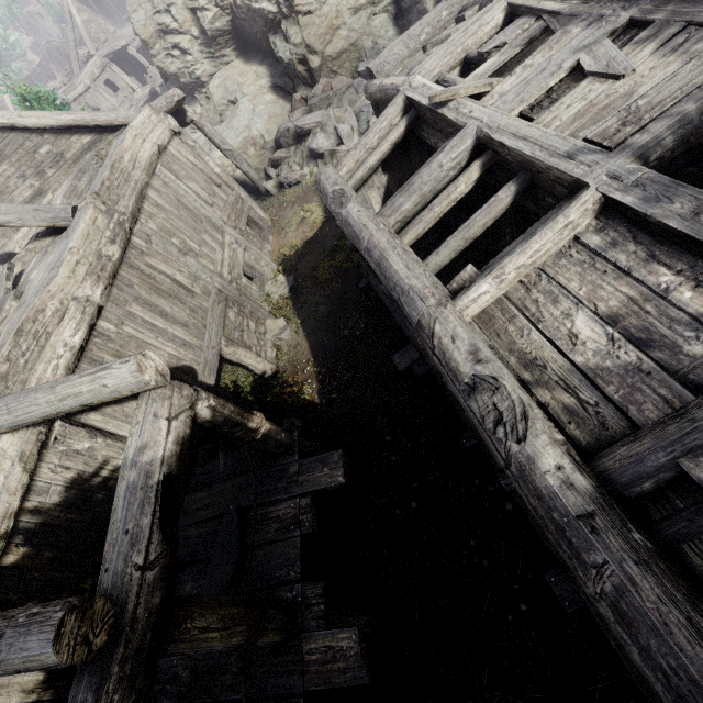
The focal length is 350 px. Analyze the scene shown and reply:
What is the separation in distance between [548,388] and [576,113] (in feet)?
11.2

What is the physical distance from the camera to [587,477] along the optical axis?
253 centimetres

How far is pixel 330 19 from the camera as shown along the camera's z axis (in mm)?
12906

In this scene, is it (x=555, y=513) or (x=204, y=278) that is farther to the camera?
(x=204, y=278)

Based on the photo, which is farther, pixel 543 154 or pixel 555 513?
pixel 543 154

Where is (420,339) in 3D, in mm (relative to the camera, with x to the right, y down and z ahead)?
(819, -138, 4191)

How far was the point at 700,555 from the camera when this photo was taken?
229cm

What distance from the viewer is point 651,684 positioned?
2.04m

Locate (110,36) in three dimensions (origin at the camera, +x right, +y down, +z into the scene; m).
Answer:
(-20.05, -26.17, 29.23)

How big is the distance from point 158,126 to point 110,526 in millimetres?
10417

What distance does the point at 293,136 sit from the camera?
537 inches

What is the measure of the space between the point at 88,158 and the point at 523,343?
1247cm

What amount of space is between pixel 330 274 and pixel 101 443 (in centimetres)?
703

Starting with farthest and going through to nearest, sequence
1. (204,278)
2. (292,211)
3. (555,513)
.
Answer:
(292,211)
(204,278)
(555,513)

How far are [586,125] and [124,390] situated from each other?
235 inches

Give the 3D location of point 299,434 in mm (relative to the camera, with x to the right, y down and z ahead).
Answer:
(-846, 1345, 5699)

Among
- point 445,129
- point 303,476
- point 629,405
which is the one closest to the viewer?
point 629,405

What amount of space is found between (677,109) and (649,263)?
66.7 inches

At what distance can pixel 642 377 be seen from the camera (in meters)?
2.72

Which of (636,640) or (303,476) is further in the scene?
(303,476)

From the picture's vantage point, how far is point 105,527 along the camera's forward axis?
16.0ft

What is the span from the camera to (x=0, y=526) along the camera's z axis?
13.0 feet

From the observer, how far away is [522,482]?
8.95ft
